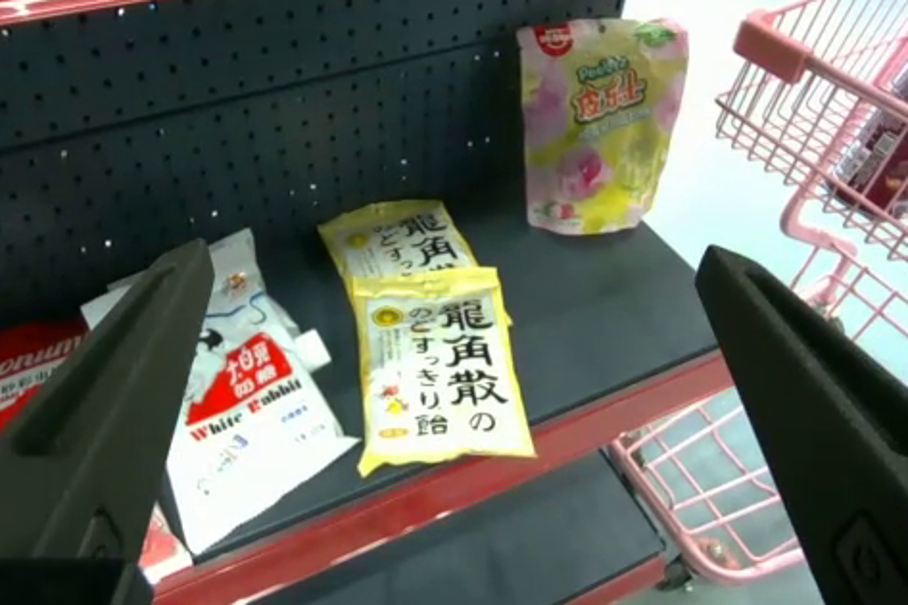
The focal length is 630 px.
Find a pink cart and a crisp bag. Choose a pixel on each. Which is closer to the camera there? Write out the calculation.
Pink cart: pixel (730, 519), depth ≈ 88.5 cm
Crisp bag: pixel (601, 68), depth ≈ 58.5 cm
Comparison: 58.5 < 88.5
Closer: crisp bag
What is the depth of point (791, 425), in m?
0.099
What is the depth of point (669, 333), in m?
0.572
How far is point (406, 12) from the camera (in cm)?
54.4
